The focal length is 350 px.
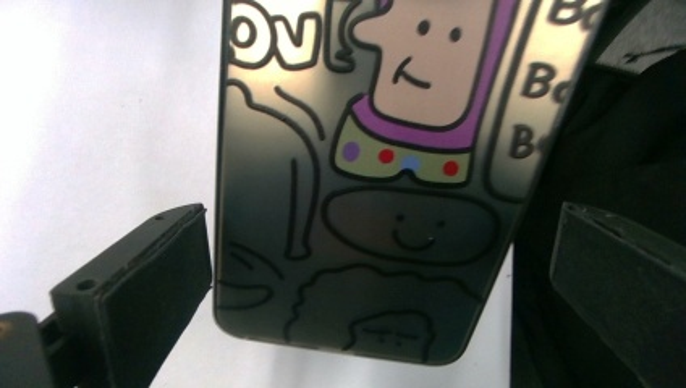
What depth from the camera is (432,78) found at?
0.255ft

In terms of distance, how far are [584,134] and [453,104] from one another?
235 millimetres

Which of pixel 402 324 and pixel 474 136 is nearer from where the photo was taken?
pixel 474 136

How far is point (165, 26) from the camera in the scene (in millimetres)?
193

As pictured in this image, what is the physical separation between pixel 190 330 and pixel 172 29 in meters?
0.16

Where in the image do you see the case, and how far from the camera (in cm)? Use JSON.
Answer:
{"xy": [372, 186], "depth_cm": 8.8}

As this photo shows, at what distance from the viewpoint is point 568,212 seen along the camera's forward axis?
0.263 ft

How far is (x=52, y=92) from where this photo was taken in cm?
18.3

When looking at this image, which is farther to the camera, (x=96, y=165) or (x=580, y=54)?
(x=96, y=165)

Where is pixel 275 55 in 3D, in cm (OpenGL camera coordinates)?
(-1.5, 3.1, -7.8)

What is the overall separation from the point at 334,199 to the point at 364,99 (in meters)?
0.03

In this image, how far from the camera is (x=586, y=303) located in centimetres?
7.8

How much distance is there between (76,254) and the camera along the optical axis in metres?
0.17

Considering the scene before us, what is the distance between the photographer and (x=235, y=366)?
15.5 cm

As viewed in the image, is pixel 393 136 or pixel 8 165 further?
pixel 8 165

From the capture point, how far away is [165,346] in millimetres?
71

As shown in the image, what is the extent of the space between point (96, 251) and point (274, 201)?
0.413 ft

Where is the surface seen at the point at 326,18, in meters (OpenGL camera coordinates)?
(-0.004, 0.037, -0.074)
